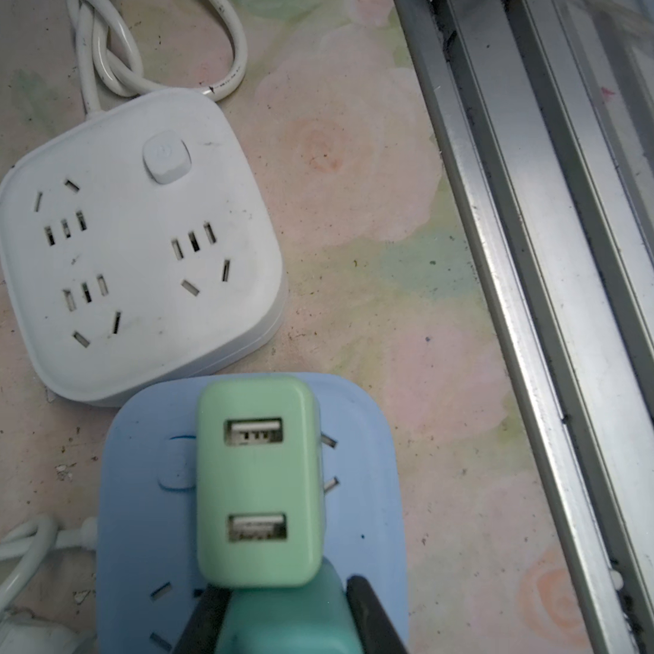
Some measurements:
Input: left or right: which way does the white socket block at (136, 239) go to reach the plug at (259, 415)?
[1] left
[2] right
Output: 2
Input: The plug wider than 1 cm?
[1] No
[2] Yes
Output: 2
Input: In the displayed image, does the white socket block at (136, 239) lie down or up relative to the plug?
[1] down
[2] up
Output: 2
